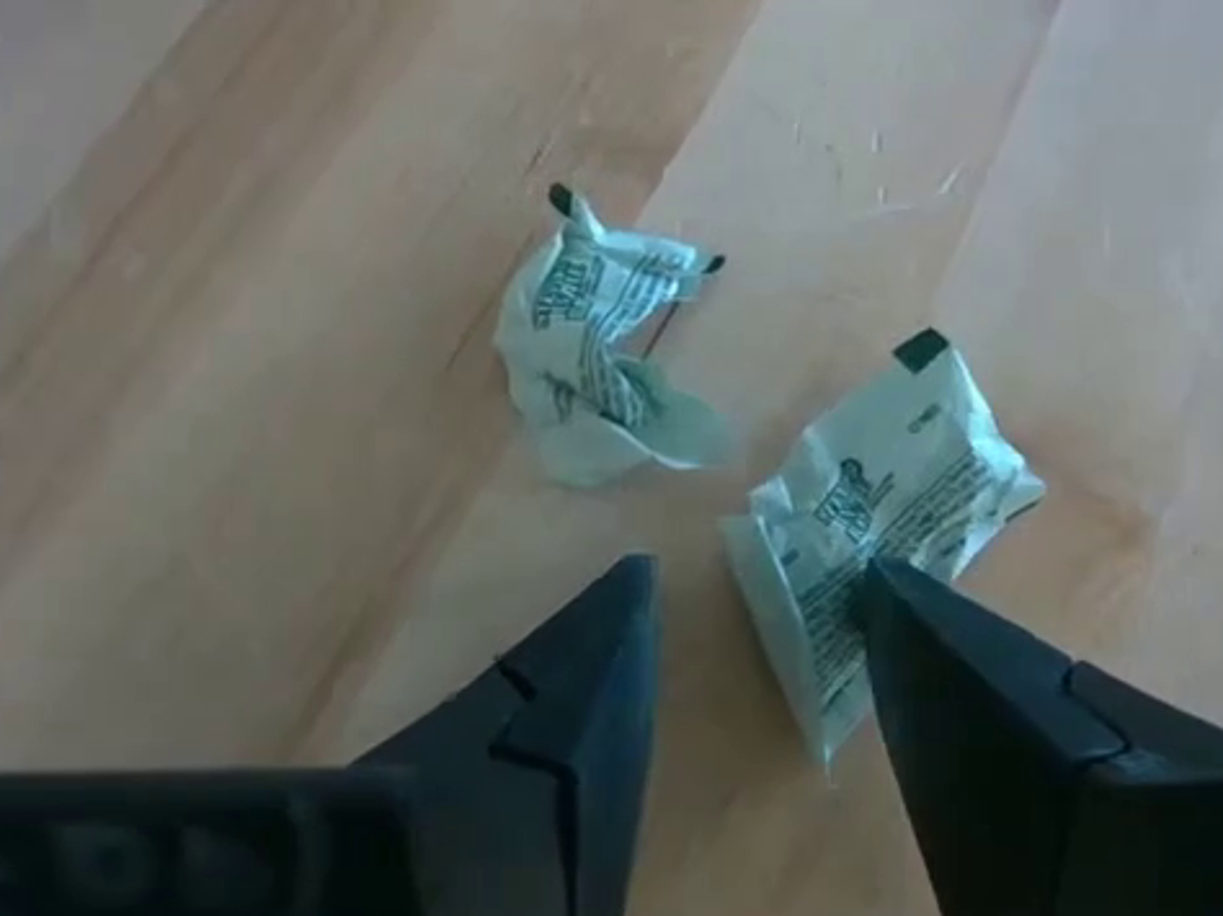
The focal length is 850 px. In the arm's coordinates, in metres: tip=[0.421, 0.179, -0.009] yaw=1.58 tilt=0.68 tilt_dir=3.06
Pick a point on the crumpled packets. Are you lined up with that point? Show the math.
Crumpled packets: at (873, 527)
Going straight down, the gripper lands at: (781, 602)
Error right in the picture ≈ 0.012 m
Error up in the picture ≈ 0.010 m
Picture right, in the arm's axes = (cos(yaw), sin(yaw)) = (cos(1.58), sin(1.58)) = (-0.009, 1.000)
Picture up, in the arm's axes = (-sin(yaw), cos(yaw)) = (-1.000, -0.009)
Move = error right × picture right + error up × picture up = 0.012 × (-0.009, 1.000) + 0.010 × (-1.000, -0.009) = (-0.010, 0.012) m
New position = tip + move = (0.421, 0.179) + (-0.010, 0.012) = (0.411, 0.191) m
Distance to move = √((-0.010)² + 0.012²) = 0.016 m
Lined up (within 0.02 m)? 0.016 < 0.02, so yes
